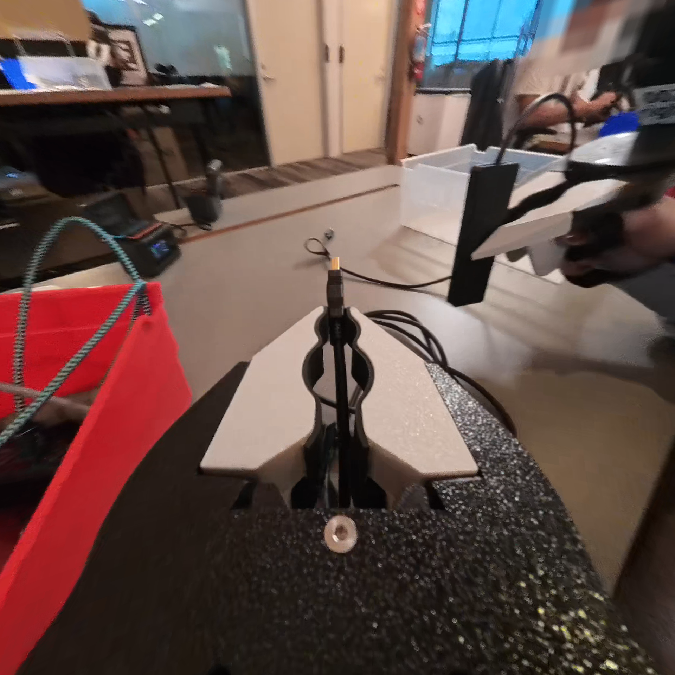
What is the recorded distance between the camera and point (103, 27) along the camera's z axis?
5.615 ft

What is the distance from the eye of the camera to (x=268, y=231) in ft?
1.64

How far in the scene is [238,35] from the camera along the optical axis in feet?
9.84

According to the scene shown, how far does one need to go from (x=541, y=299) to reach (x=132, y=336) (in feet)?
1.33

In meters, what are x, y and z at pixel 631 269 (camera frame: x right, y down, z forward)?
(0.253, -0.058, 0.243)

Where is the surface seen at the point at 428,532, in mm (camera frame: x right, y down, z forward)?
(16, 34, 50)

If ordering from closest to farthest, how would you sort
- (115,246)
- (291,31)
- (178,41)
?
(115,246) < (178,41) < (291,31)

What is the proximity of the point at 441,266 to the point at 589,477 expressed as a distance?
292mm

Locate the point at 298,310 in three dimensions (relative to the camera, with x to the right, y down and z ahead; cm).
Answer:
(-4.6, -3.1, 32.9)

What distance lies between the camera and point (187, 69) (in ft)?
9.46

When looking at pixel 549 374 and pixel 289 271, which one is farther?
pixel 289 271

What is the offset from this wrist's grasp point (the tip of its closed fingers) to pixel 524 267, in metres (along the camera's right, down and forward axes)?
(0.260, -0.082, 0.243)

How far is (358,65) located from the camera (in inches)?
154.85

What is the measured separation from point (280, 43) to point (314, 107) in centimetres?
74.4

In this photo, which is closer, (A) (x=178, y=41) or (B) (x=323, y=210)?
(B) (x=323, y=210)

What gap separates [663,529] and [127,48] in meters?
2.95

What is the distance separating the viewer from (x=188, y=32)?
275.6 centimetres

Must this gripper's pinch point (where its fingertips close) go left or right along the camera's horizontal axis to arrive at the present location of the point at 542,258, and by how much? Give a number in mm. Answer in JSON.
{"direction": "right", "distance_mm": 163}

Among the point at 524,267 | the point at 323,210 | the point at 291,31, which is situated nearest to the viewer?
the point at 524,267

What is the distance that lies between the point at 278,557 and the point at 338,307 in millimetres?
105

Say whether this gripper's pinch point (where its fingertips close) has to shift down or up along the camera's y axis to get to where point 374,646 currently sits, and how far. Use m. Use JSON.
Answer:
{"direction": "down", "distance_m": 0.057}

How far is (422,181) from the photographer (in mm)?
437

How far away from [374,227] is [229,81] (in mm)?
3945

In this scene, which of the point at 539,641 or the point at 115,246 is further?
the point at 115,246

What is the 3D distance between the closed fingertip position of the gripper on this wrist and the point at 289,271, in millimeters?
264

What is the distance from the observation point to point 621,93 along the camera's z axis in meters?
1.44

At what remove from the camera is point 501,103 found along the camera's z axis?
1.53 metres
